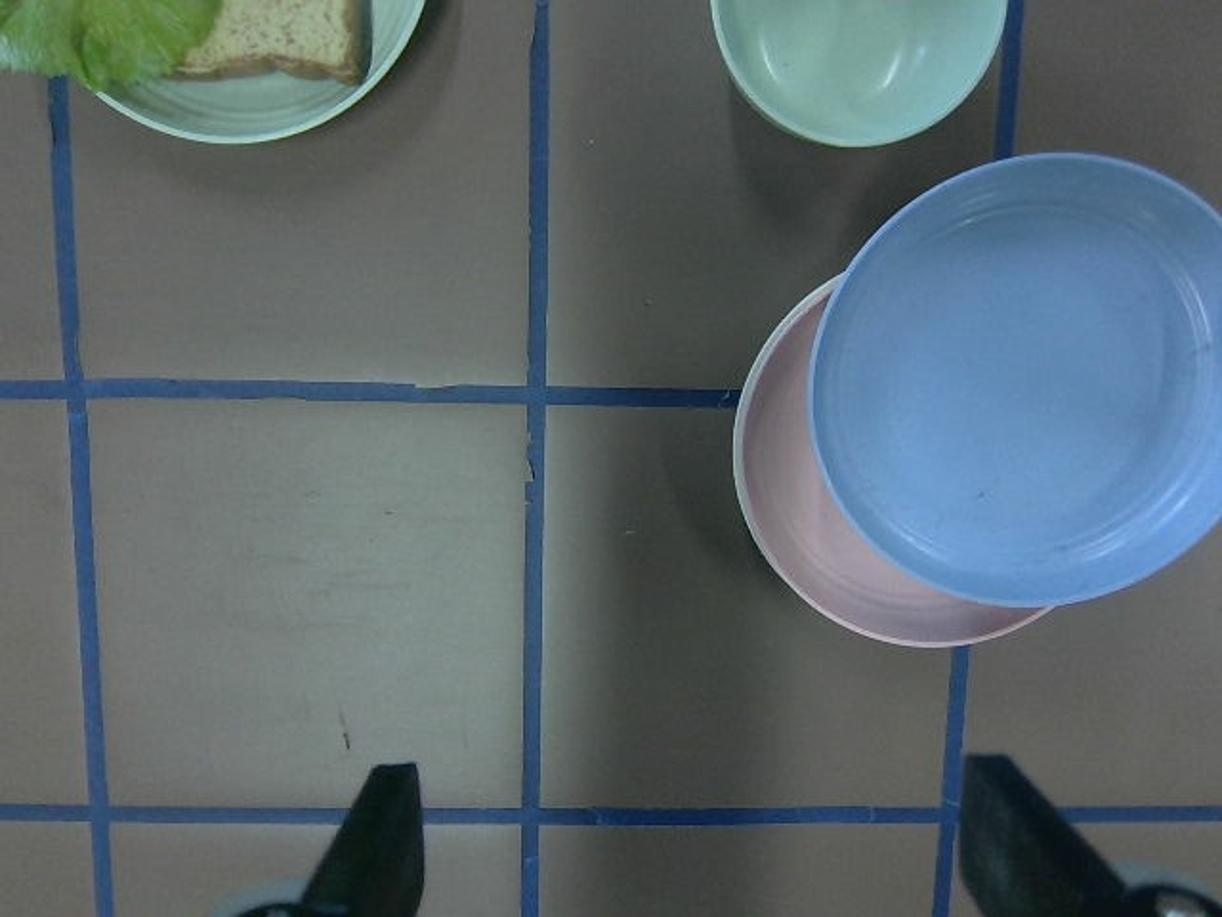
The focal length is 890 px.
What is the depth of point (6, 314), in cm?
45.6
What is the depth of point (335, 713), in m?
0.49
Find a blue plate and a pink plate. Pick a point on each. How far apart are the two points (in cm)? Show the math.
Blue plate: at (1016, 367), depth ≈ 41.3 cm
Pink plate: at (804, 535), depth ≈ 47.4 cm
Offset in the image plane ≈ 12.0 cm
Depth offset = 47.4 - 41.3 = 6.1 cm
Straight-line distance = sqrt(offset in the image plane^2 + depth offset^2) = sqrt(12.0^2 + 6.1^2) = 13.5 cm
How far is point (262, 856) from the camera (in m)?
0.50
